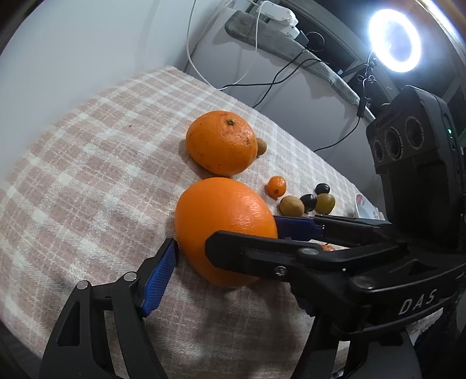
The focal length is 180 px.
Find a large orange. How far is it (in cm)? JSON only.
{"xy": [220, 140], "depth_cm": 15.0}
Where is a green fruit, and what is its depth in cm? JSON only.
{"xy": [326, 201], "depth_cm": 23.4}
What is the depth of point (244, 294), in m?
0.12
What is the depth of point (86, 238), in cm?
9.0
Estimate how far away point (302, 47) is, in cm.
31.7
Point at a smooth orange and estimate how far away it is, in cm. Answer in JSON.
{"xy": [275, 188], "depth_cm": 20.1}
